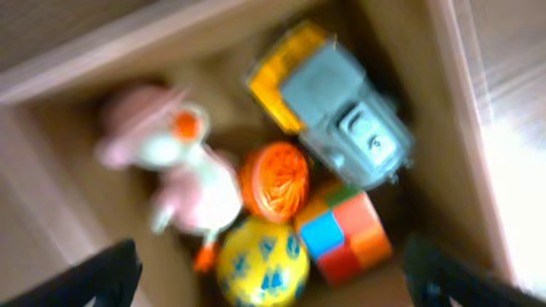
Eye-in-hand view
Comparing the spot at pixel column 438, row 165 and the spot at pixel column 344, row 184, the smaller distance from the camera belongs to the spot at pixel column 438, row 165.
Going straight from the spot at pixel column 212, row 262 to the spot at pixel column 49, row 14 covers 207 millimetres.
The spot at pixel column 264, row 268 has a depth from the camera of 175 millimetres.
By my estimate, the spot at pixel column 212, row 262 is 196 millimetres from the camera.
Comparing the spot at pixel column 49, row 14 and the spot at pixel column 114, row 212, the smaller distance from the camera belongs to the spot at pixel column 114, row 212.
From the viewpoint of this photo, the spot at pixel column 3, row 159 is 118 millimetres away.
